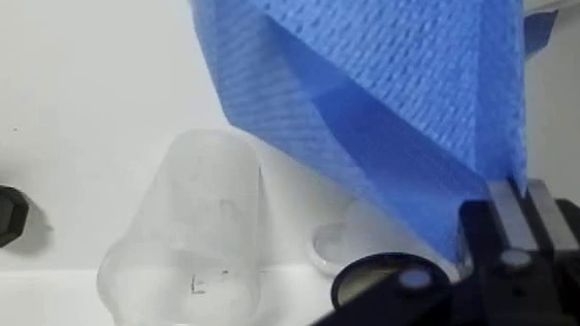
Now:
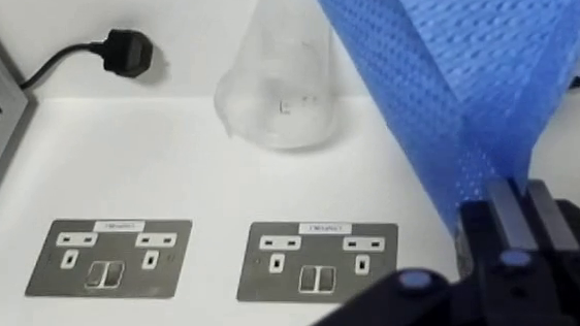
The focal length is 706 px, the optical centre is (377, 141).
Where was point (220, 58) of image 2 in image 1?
[119, 220]
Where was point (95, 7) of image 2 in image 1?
out of view
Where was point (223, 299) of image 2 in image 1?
out of view
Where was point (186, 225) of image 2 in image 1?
out of view
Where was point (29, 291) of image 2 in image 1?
out of view
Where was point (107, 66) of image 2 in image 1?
out of view
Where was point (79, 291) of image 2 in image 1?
out of view
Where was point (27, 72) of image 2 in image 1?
out of view
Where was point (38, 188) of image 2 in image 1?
out of view
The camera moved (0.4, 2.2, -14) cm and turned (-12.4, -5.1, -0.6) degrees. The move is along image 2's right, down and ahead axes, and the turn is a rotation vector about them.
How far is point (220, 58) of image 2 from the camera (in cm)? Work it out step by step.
Match in image 1: (119, 220)
Lens distortion: small
Without the rotation = (119, 220) rotated by (12.4, 5.1, 0.6) degrees = (188, 64)
Parallax in x = 188 − 220 = -32 px
Pixels from centre = 188 − 377 = -189 px
Depth = (focal length × move right − pixels from centre × move ahead) / parallax = (706 × 0.4 − (-189) × (-14)) / (-32) = (282.4 − 2646) / (-32) = -2363.6 / (-32) = 73.9 cm
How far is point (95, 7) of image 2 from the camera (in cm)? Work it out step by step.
Match in image 1: out of view, so can't triangulate
Depth by eye ≈ 70.0 cm
